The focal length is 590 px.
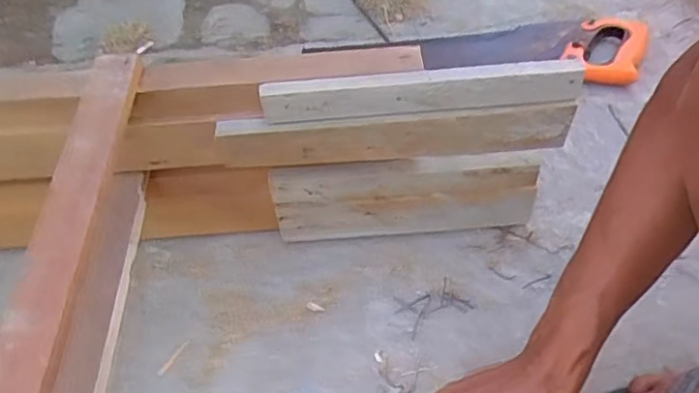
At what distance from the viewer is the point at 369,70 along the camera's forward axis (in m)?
0.553

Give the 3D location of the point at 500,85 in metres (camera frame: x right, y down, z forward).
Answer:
(0.137, -0.101, 0.540)

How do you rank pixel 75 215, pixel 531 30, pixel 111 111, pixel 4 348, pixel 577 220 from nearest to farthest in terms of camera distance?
pixel 4 348
pixel 75 215
pixel 111 111
pixel 577 220
pixel 531 30

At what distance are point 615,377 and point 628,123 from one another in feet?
1.181

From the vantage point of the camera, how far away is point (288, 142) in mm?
576

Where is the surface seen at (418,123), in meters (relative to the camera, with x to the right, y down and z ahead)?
(0.066, -0.070, 0.566)

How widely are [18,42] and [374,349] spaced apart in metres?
0.760

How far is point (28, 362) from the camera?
373 millimetres

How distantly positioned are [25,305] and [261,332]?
28.7cm

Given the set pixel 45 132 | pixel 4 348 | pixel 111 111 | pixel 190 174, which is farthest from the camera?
pixel 190 174

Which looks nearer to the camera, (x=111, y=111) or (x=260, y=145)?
(x=111, y=111)

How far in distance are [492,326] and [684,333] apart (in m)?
0.200

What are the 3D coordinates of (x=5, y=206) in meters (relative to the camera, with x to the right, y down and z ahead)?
(-0.384, 0.011, 0.659)

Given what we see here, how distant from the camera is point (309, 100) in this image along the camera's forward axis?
542 millimetres

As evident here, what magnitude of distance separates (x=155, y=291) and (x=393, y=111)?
354mm

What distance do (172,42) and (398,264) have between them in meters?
0.544

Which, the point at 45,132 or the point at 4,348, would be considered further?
the point at 45,132

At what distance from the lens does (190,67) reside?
0.557 m

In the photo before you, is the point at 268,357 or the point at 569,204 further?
the point at 569,204

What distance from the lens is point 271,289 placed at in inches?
26.78

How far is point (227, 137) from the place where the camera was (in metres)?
0.570

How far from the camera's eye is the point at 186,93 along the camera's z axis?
554 mm

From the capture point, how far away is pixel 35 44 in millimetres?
948
